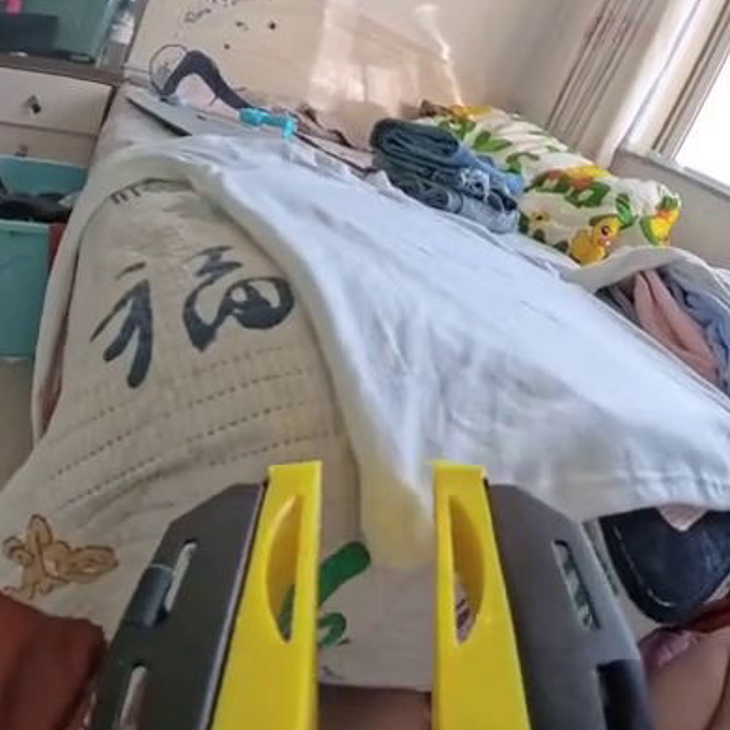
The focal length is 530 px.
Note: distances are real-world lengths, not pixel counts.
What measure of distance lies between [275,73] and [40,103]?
996mm

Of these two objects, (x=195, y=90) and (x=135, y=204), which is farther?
(x=195, y=90)

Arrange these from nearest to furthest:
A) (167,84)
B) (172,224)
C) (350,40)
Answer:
(172,224) < (167,84) < (350,40)

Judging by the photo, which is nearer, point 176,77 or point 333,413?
point 333,413

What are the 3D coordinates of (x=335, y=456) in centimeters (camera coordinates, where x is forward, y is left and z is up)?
(18.6, 1.1, -3.3)

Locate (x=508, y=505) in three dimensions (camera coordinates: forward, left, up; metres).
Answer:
(0.100, -0.029, -0.028)

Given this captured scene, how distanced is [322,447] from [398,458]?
31 mm

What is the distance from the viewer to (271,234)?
0.28 m

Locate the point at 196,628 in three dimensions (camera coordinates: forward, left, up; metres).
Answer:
(0.073, 0.027, -0.041)

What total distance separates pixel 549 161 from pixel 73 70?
1.56m

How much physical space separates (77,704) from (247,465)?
8.66 inches

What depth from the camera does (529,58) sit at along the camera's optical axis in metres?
2.45

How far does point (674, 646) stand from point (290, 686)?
2.492 ft

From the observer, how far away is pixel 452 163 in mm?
898

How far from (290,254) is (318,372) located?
0.08 m

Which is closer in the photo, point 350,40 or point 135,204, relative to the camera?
point 135,204

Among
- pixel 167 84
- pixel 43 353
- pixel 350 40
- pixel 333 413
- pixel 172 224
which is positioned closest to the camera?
pixel 333 413

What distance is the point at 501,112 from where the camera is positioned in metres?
1.88

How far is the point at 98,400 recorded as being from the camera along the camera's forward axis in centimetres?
19.4

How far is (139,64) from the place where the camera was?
1.74 metres

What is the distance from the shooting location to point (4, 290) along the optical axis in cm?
74.8

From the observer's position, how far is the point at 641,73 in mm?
1894

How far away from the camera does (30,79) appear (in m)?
1.28
